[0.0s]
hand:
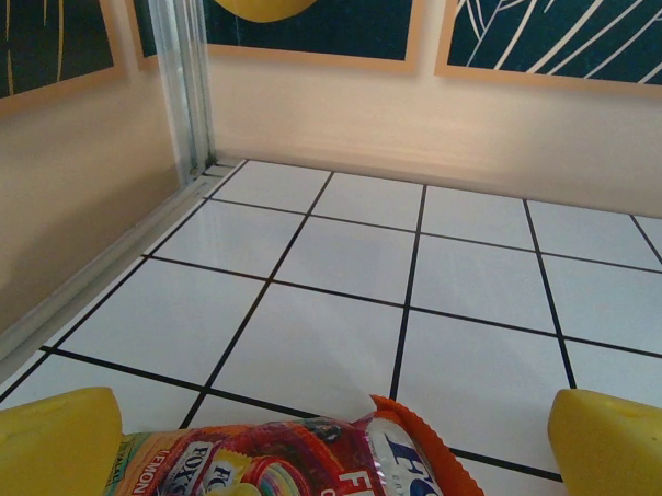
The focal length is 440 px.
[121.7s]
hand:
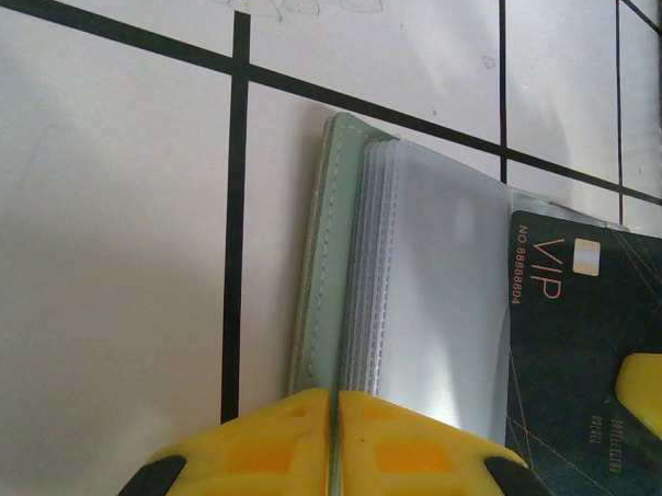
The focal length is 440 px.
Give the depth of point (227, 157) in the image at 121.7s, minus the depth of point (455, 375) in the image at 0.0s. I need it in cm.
-16.0 centimeters
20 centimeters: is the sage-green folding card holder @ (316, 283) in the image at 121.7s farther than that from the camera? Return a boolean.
false
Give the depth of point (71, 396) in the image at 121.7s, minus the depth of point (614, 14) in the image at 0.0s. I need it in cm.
-30.6 centimeters
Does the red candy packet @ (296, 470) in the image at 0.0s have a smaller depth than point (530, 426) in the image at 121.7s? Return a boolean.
false
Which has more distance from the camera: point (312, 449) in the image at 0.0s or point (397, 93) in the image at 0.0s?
point (397, 93) in the image at 0.0s
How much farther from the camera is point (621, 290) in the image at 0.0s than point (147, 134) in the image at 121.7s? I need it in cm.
24.3 centimeters
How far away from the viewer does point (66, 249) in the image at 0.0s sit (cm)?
35.7 centimeters
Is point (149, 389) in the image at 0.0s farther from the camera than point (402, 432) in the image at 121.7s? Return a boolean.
true
